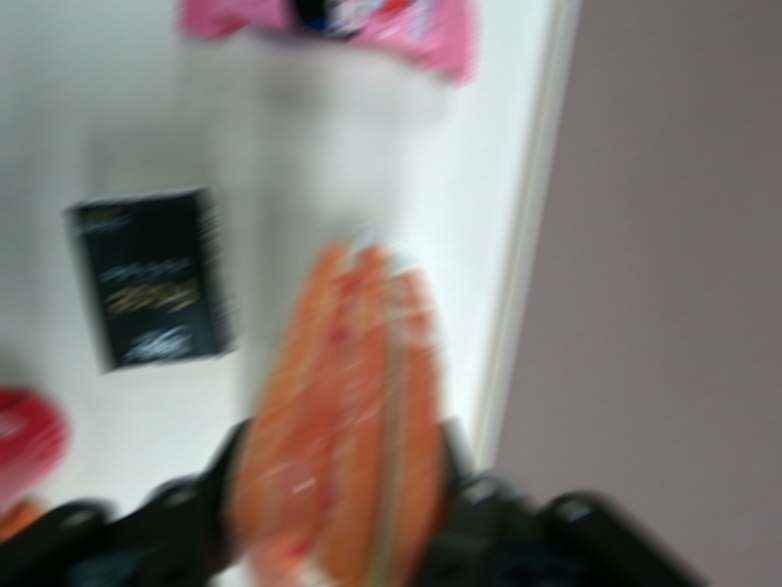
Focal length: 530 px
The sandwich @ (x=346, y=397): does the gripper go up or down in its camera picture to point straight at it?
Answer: Up, in the camera frame.
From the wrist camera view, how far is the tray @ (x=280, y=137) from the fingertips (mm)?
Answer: 144 millimeters.
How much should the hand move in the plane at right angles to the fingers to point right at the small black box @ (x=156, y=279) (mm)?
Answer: 83 millimeters to the left and 38 millimeters up, roughly.
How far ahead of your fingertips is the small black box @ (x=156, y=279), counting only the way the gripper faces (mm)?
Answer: Around 66 millimeters to go.
